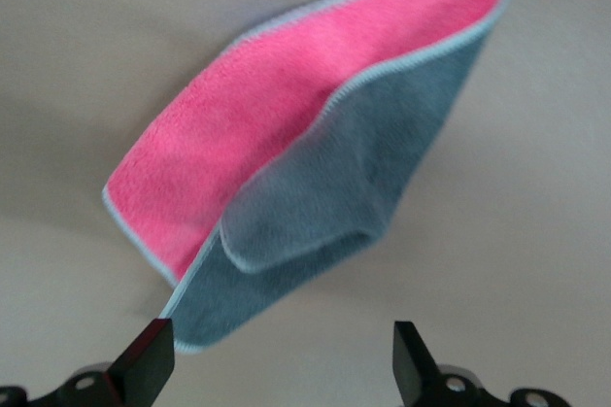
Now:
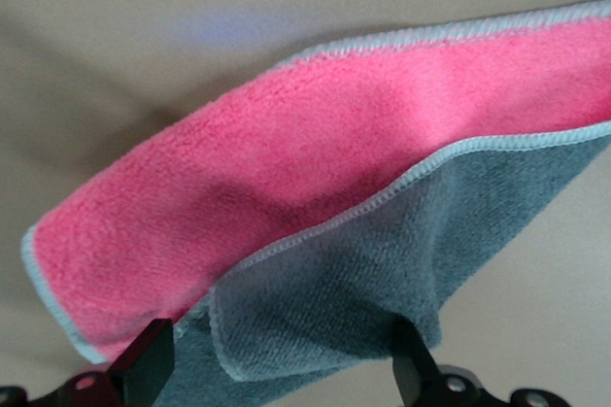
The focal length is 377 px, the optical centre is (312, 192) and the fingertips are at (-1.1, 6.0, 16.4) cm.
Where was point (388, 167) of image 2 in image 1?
[317, 105]
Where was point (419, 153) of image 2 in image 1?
[334, 89]
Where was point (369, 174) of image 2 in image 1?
[305, 111]
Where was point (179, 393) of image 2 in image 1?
[221, 292]
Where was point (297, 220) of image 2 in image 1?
[265, 154]
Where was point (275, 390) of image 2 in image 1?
[286, 285]
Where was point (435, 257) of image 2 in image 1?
[373, 165]
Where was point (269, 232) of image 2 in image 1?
[248, 166]
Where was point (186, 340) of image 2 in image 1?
[214, 252]
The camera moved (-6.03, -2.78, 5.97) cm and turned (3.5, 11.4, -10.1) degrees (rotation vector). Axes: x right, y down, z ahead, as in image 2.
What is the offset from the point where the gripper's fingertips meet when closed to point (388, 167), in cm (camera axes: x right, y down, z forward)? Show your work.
Same point in image 1: (317, 105)
Lens distortion: small
Without the rotation = (317, 105) rotated by (-3.5, -11.4, 10.1) degrees = (255, 124)
Shift in x = 255 - 388 = -133 px
Pixels from centre = 255 - 312 = -57 px
Depth = (focal length * move right - pixels from centre * move ahead) / shift = (377 * (-6.03) - (-57) * 5.97) / (-133) = (-2273.31 - (-340.29)) / (-133) = -1933.02 / (-133) = 14.5 cm
Right of the camera = (x - centre x) * depth / focal length = (388 - 312) * 14.5 / 377 = 2.9 cm
Down from the camera = (y - centre y) * depth / focal length = (167 - 192) * 14.5 / 377 = -1.0 cm
Offset = (right, down, depth) - fingertips = (2.9, -1.0, 14.5) - (-1.1, 6.0, 16.4) = (4.0, -7.0, -1.9) cm
Is that point where the fingertips would close? no
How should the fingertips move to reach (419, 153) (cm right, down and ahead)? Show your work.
Same point in image 1: (334, 89)
Lens distortion: small
Without the rotation = (334, 89) rotated by (-3.5, -11.4, 10.1) degrees = (275, 112)
Shift in x = 275 - 419 = -144 px
Pixels from centre = 275 - 312 = -37 px
Depth = (focal length * move right - pixels from centre * move ahead) / shift = (377 * (-6.03) - (-37) * 5.97) / (-144) = (-2273.31 - (-220.89)) / (-144) = -2052.42 / (-144) = 14.3 cm
Right of the camera = (x - centre x) * depth / focal length = (419 - 312) * 14.3 / 377 = 4.1 cm
Down from the camera = (y - centre y) * depth / focal length = (153 - 192) * 14.3 / 377 = -1.5 cm
Offset = (right, down, depth) - fingertips = (4.1, -1.5, 14.3) - (-1.1, 6.0, 16.4) = (5.2, -7.5, -2.1) cm
Is that point where the fingertips would close? no
